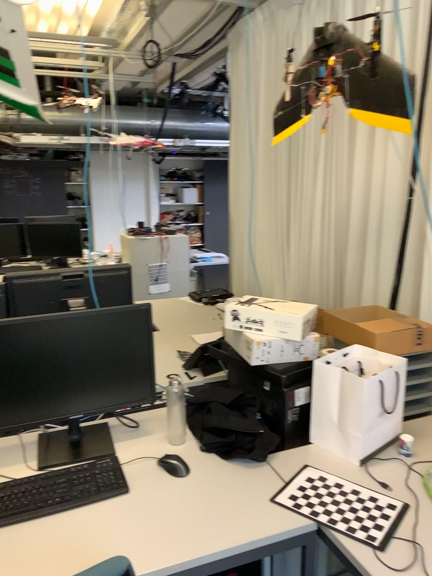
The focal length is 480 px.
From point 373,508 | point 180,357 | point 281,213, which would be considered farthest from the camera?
point 281,213

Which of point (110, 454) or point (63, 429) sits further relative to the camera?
point (63, 429)

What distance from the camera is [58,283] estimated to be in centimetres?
219

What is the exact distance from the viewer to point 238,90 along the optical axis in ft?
12.3

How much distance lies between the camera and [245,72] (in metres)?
3.62

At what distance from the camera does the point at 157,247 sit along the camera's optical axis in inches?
185

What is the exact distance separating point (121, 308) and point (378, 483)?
3.30 ft

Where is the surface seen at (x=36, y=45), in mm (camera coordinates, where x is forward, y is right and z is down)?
(4168, -1558, -2059)

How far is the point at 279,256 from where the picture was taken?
11.3 ft

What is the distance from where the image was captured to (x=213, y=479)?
1.46 meters

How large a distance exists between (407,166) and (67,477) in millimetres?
1896

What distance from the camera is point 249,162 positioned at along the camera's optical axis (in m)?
3.72

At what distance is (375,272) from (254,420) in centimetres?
119

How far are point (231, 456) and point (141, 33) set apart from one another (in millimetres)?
3645

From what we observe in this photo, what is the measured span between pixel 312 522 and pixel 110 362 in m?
0.81

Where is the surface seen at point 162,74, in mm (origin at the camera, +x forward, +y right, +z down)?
(4777, -529, -2069)

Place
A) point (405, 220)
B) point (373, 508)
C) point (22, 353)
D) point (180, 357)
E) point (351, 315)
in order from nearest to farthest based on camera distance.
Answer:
point (373, 508)
point (22, 353)
point (351, 315)
point (405, 220)
point (180, 357)

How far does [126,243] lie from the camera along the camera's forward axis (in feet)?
15.2

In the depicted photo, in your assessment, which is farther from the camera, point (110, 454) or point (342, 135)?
point (342, 135)

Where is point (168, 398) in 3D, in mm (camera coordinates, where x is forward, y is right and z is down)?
(2061, -199, 502)

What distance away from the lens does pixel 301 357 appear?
5.72 ft

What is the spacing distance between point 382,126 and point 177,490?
1.26m

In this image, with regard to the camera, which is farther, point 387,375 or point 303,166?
point 303,166
